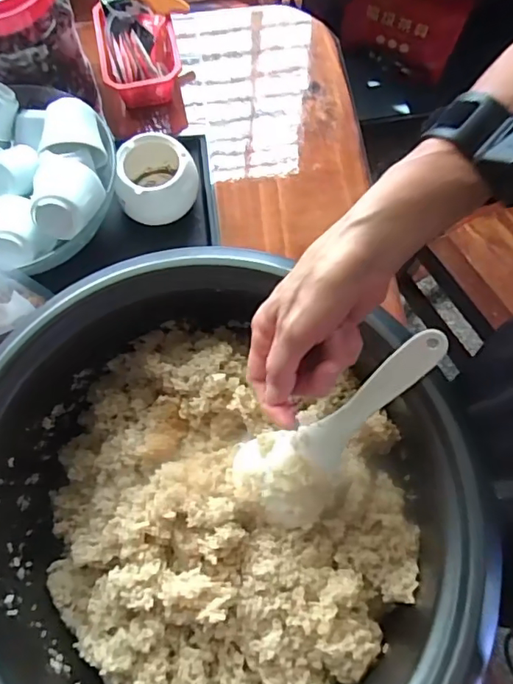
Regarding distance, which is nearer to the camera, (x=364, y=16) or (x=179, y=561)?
(x=179, y=561)

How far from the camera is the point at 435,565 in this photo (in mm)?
394

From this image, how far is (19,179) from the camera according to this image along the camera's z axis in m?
0.504

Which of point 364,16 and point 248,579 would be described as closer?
point 248,579

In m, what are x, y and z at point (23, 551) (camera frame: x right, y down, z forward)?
(-0.194, 0.173, 0.425)

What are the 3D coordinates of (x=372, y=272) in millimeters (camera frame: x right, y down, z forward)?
(68, -42, 308)

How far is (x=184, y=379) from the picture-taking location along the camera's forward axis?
42.7 centimetres

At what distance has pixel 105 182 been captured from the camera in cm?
54.9

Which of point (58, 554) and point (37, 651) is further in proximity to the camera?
point (58, 554)

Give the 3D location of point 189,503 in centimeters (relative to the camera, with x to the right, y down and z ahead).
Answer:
(-5.1, 11.9, 38.8)

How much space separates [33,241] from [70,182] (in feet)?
0.225

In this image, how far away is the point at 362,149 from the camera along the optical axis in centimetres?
63.6

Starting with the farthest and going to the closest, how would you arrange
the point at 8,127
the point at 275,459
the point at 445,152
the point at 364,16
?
the point at 364,16 > the point at 8,127 > the point at 275,459 > the point at 445,152

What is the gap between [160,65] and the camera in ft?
1.960

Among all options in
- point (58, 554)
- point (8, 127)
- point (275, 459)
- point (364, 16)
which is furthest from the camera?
point (364, 16)

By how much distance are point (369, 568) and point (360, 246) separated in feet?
0.810

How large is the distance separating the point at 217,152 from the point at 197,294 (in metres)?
0.612

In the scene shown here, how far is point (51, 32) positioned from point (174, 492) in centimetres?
48.2

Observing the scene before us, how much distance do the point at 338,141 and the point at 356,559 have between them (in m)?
0.472

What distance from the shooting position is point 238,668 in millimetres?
391

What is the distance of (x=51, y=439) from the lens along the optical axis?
1.505 feet

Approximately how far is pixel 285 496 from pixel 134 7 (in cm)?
57.3

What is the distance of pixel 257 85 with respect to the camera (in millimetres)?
762
